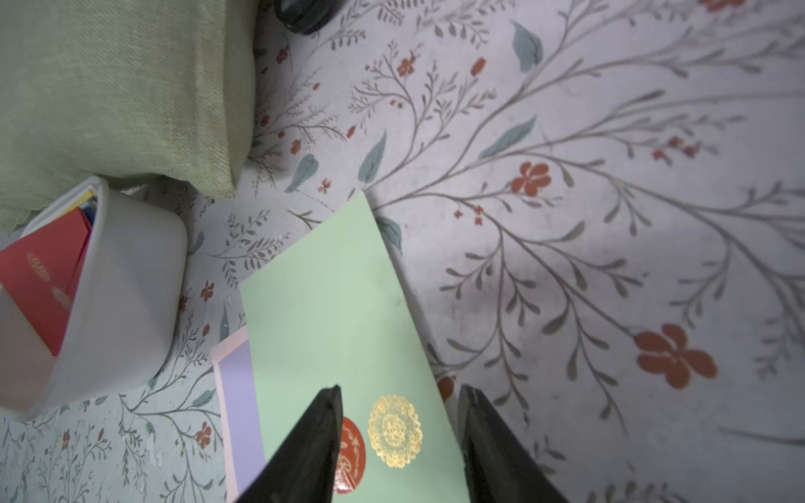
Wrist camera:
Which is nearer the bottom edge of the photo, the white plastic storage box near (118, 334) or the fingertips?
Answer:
the fingertips
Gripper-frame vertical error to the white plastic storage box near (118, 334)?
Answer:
5.4 centimetres down
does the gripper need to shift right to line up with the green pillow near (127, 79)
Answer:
no
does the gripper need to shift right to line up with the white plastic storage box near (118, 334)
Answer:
no
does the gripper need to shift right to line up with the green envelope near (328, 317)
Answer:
no
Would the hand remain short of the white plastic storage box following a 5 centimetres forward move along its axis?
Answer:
yes
